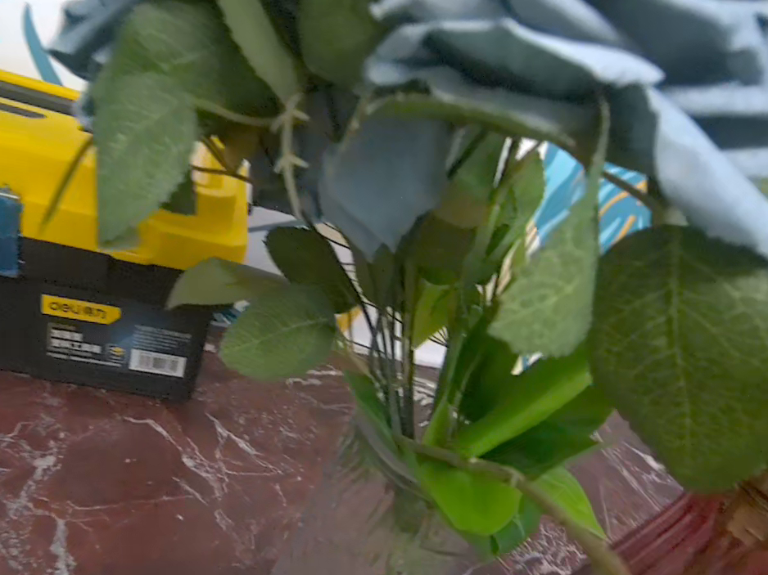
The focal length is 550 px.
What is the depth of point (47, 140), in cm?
36.4
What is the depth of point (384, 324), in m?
0.200
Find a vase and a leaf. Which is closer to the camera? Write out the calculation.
Vase: at (373, 560), depth ≈ 22.3 cm
Leaf: at (280, 335), depth ≈ 19.2 cm
Depths: 19.2 < 22.3
Closer: leaf
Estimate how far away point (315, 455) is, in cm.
47.3
